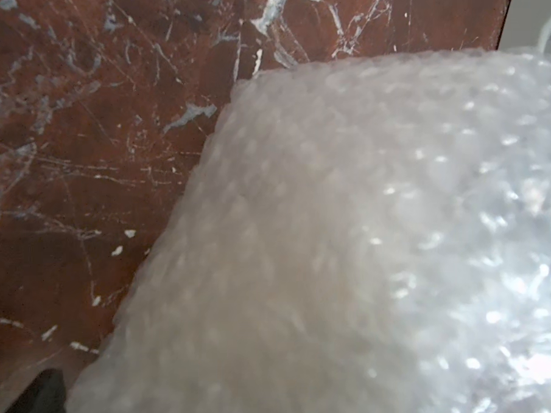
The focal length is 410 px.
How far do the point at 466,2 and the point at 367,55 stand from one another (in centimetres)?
10.9

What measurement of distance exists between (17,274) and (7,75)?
47 millimetres

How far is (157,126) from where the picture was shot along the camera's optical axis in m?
0.120

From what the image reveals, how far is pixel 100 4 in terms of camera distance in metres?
0.101

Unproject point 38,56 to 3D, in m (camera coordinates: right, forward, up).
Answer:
(-0.060, 0.091, 0.036)

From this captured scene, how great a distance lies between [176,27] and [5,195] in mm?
68

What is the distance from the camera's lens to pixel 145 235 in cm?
12.3

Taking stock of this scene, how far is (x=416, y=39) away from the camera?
22.7 centimetres

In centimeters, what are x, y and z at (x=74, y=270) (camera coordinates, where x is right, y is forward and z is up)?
(-5.6, 10.8, -1.7)

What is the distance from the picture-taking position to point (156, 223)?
4.96 inches

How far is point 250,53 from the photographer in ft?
0.472

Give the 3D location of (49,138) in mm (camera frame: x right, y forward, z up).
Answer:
(-59, 97, 17)

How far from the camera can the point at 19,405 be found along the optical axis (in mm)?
77

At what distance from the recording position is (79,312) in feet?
0.365

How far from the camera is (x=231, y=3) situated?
0.439 ft
